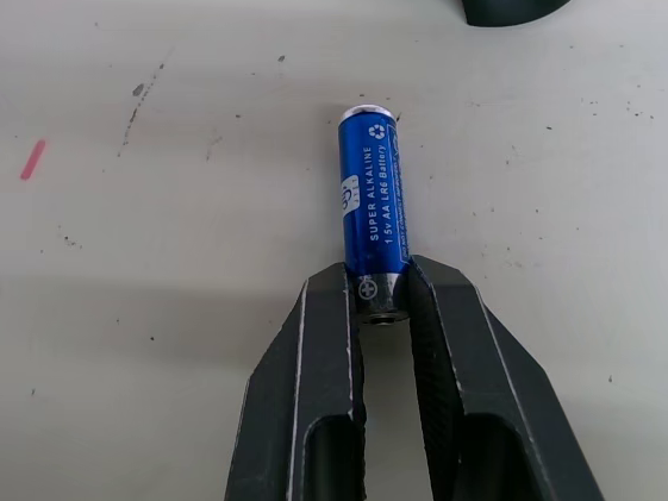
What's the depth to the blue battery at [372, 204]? approx. 9.8 centimeters
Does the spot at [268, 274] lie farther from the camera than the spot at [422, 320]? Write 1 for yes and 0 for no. 1
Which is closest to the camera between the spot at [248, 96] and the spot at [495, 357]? the spot at [495, 357]
